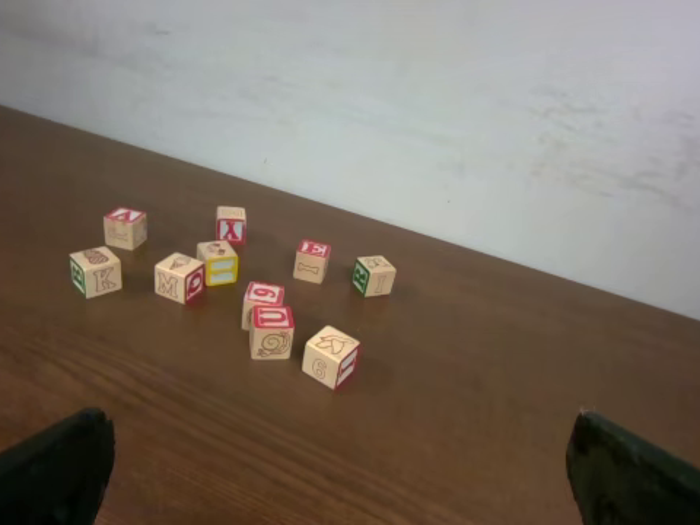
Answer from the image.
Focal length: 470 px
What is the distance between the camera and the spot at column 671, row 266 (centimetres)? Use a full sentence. The camera is separated from the spot at column 671, row 266 by 56.3 centimetres.
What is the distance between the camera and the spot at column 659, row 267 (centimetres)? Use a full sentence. The camera is separated from the spot at column 659, row 267 by 56.8 centimetres.
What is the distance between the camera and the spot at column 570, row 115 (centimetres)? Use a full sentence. The camera is separated from the spot at column 570, row 115 by 53.1 centimetres.
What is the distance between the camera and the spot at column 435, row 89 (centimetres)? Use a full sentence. The camera is separated from the spot at column 435, row 89 by 56.6 centimetres.
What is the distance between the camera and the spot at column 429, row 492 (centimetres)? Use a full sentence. The camera is separated from the spot at column 429, row 492 by 29.2 centimetres.
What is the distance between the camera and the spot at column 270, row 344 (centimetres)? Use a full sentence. The camera is separated from the spot at column 270, row 344 by 36.2 centimetres.
